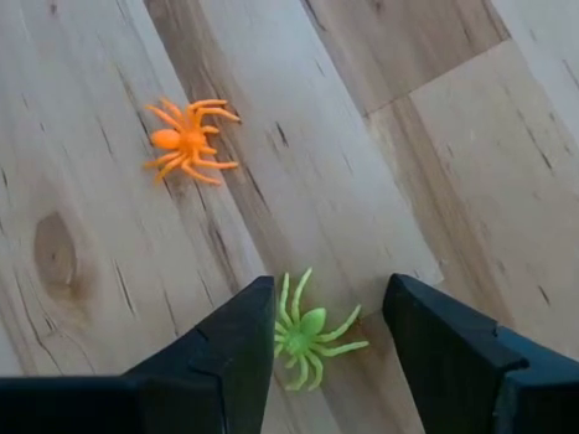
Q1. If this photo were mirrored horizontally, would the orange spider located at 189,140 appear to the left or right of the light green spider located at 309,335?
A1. right

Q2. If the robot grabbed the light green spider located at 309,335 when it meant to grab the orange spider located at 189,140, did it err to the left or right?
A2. right

